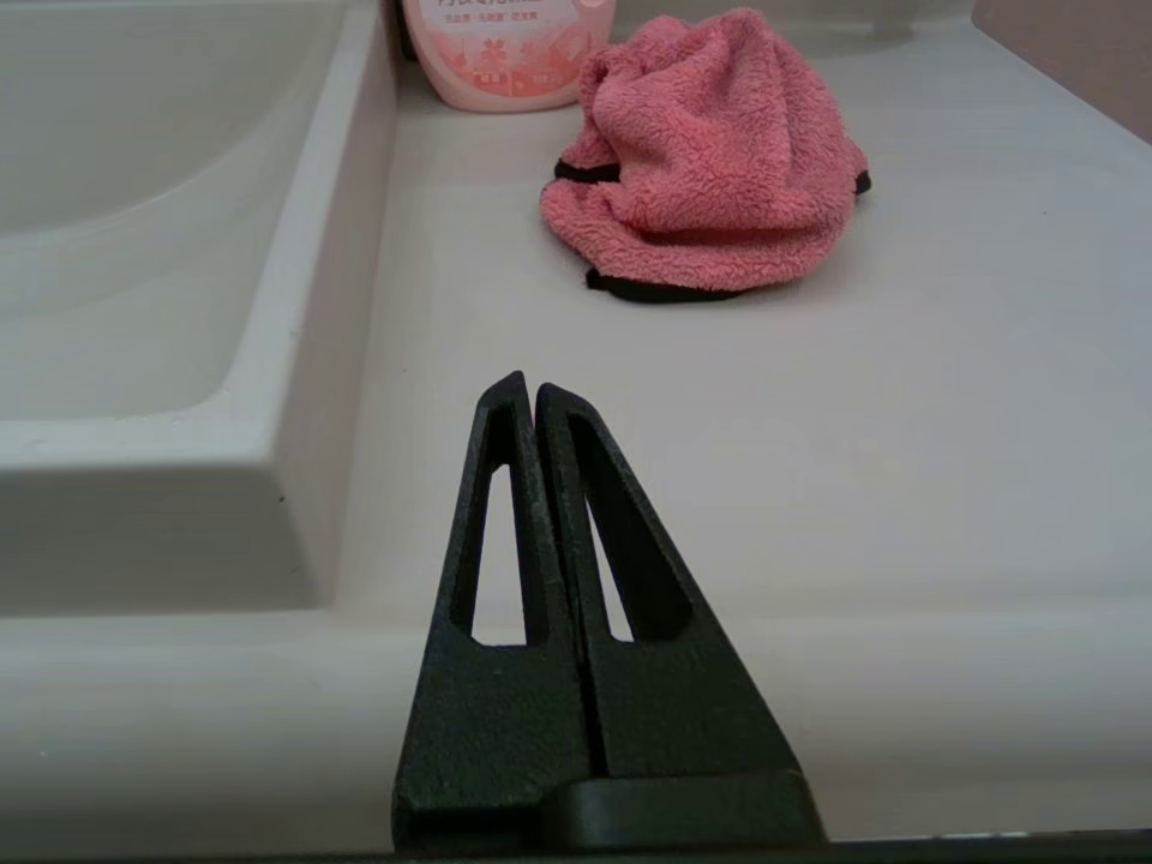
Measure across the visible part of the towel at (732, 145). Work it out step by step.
Actual span ≈ 12.0 cm
Opposite edges: (564, 243), (828, 90)
Span in the image = √((828 − 564)² + (243 − 90)²) = 305 px
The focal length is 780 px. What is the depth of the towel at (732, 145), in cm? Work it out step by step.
Depth = focal length × actual span ÷ span in the image = 780 × 12.0 ÷ 305 = 30.7 cm
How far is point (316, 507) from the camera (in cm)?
20.8
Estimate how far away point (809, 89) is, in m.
0.302
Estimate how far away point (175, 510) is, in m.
0.185
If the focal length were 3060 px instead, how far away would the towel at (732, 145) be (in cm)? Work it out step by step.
Depth = focal length × actual span ÷ span in the image = 3060 × 12.0 ÷ 305 = 120.4 cm
